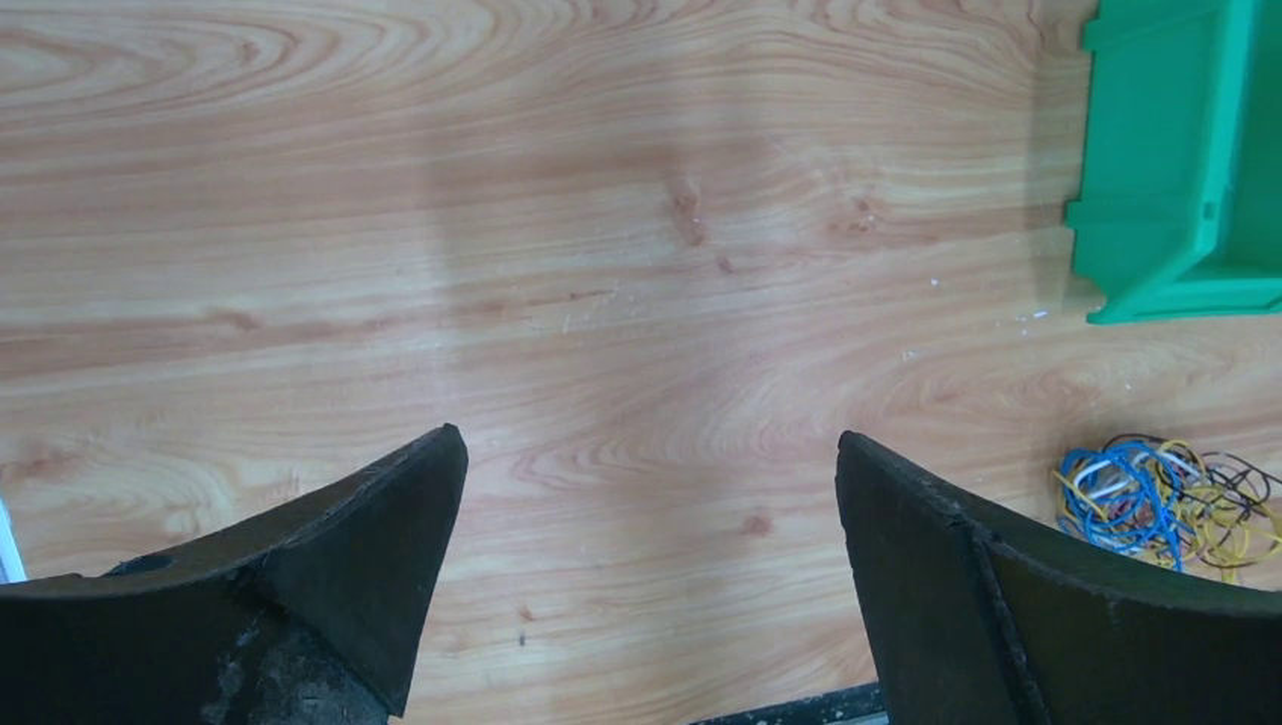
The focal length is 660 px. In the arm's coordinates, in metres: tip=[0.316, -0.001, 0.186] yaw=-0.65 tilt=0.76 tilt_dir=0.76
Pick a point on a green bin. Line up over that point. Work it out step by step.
Green bin: at (1176, 210)
Where the gripper would land: (592, 353)
Offset right in the picture ≈ 0.257 m
Offset up in the picture ≈ 0.071 m
Picture right, in the arm's axes = (cos(yaw), sin(yaw)) = (cos(-0.65), sin(-0.65)) = (0.796, -0.605)
Picture up, in the arm's axes = (-sin(yaw), cos(yaw)) = (0.605, 0.796)
Move = offset right * picture right + offset up * picture up = 0.257 * (0.796, -0.605) + 0.071 * (0.605, 0.796) = (0.248, -0.099) m
Goal = tip + move = (0.316, -0.001) + (0.248, -0.099) = (0.564, -0.100) m
Distance to move = sqrt(0.248^2 + (-0.099)^2) = 0.267 m
Lined up before moving (within 0.02 m)? 0.267 >= 0.02, so no
